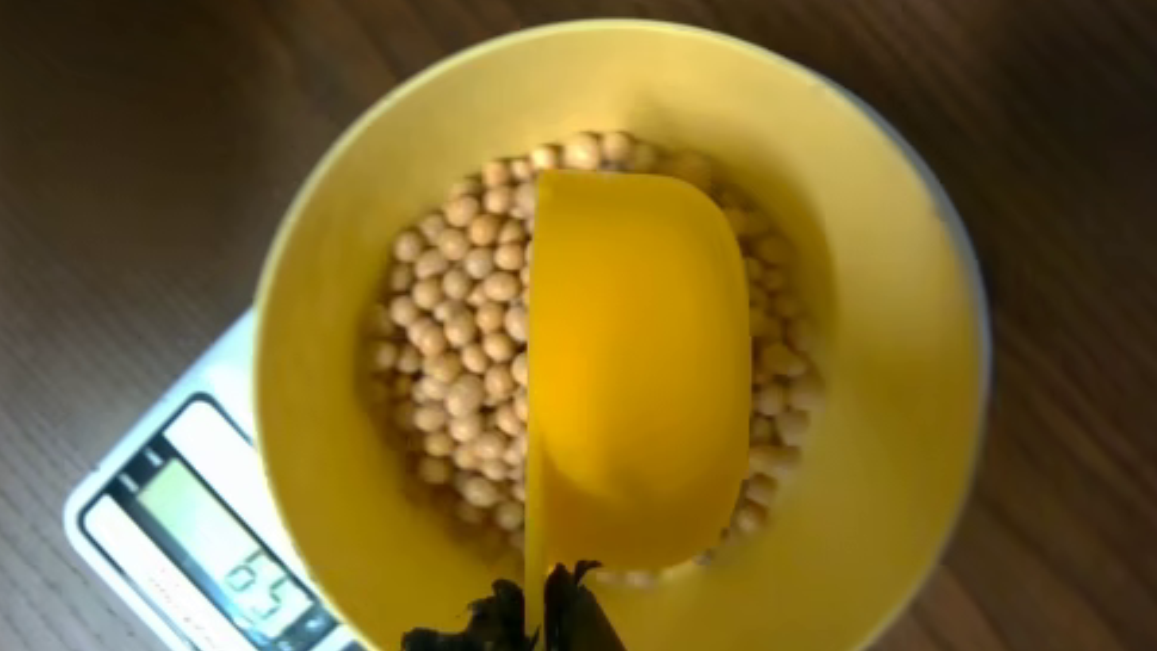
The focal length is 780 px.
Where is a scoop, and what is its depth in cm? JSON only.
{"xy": [640, 289], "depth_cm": 10.1}
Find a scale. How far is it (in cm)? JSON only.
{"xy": [172, 525], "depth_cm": 20.0}
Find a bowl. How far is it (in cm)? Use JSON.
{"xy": [745, 630], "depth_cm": 14.6}
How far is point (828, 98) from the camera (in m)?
0.120
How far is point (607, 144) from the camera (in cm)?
15.2
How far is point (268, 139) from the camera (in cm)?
20.6
